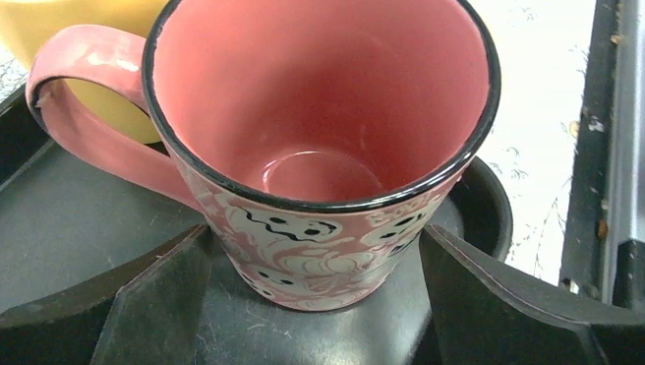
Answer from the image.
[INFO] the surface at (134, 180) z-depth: 5.9in.
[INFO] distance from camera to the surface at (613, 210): 9.2in.
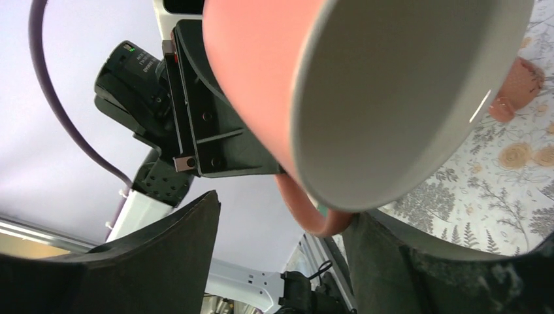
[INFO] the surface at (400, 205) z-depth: 21.6in.
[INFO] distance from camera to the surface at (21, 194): 29.0in.
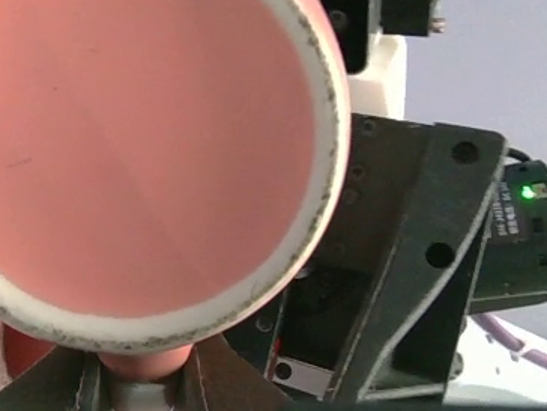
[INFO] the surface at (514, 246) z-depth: 10.8in.
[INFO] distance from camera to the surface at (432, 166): 7.8in.
